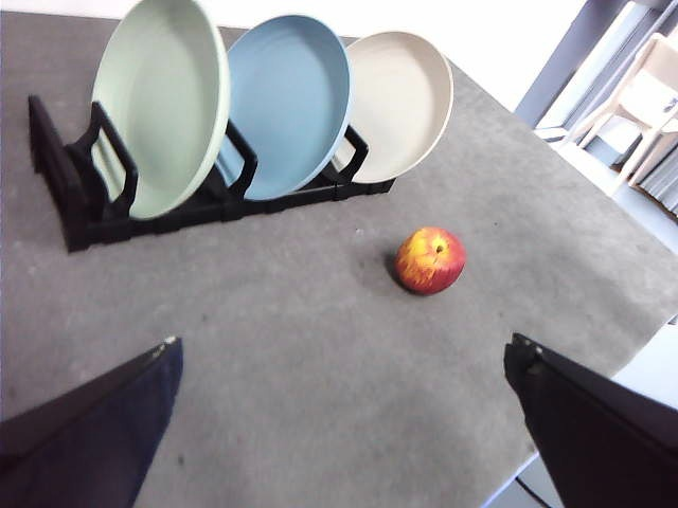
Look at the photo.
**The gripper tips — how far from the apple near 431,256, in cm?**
39.3cm

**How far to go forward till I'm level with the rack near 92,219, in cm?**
29.8cm

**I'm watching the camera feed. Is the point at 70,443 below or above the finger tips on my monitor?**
below

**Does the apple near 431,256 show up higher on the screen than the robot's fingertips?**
yes

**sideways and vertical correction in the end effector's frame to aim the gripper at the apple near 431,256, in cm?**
right by 9.1cm; down by 11.0cm

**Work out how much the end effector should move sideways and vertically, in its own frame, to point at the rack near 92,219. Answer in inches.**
left by 8.9in; down by 1.9in

